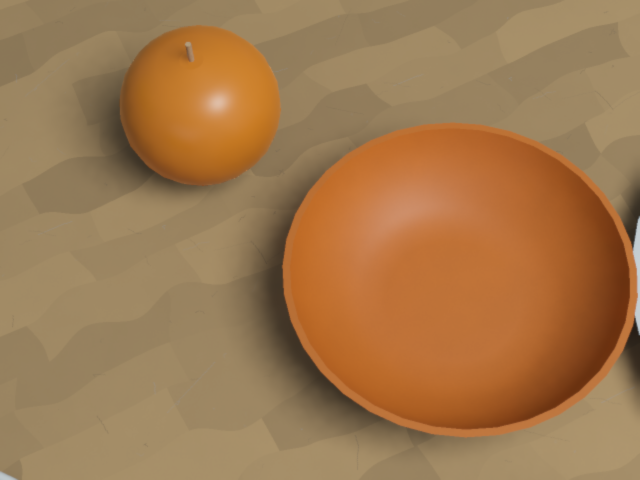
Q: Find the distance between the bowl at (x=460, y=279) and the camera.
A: 18.9 inches
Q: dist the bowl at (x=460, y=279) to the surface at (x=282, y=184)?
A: 3.7 inches
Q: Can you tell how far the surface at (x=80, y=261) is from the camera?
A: 19.4 inches
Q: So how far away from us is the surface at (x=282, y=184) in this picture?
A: 20.1 inches
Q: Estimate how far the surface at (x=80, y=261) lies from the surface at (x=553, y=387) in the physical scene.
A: 8.3 inches
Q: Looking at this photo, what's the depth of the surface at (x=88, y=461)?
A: 17.6 inches
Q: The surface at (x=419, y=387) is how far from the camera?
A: 17.8 inches
